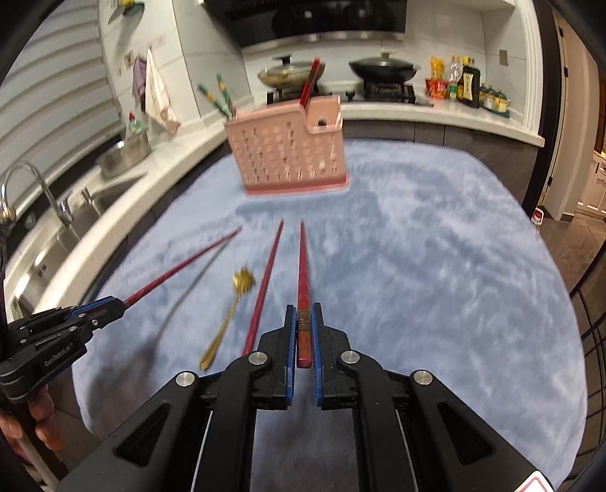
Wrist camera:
In terms of distance to the camera, between point <274, 243> and point <203, 305> the larger belongs to point <274, 243>.
In terms of distance to the camera, between point <254, 328> and point <460, 195> the larger belongs to point <460, 195>.
In terms of distance to the camera, between point <312, 249> and point <444, 299> the larger belongs to point <312, 249>.
The z-distance from the camera to point <343, 357> is 7.5 cm.
Between point <444, 299> and point <460, 195>, the distance is 20.5 cm.
